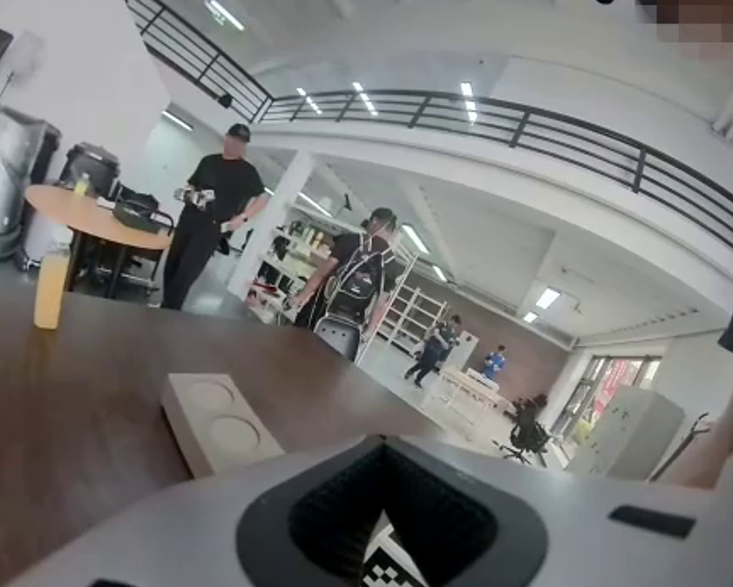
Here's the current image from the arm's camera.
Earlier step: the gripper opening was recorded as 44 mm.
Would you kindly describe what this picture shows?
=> It is a tilted, wide-angle view across a dark brown tabletop into a bright workshop-like room with several people, shelves, tables and an upper level with a railing.
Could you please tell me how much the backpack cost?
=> Sorry, the photo can't show that.
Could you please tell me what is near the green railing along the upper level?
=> The railing is actually black, and there are ceiling lights near it.
What's the camera's distance to the point at [582, 287] (m)?
=> ~3.10 m
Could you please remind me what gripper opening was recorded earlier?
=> The recorded gripper opening was 44 mm.
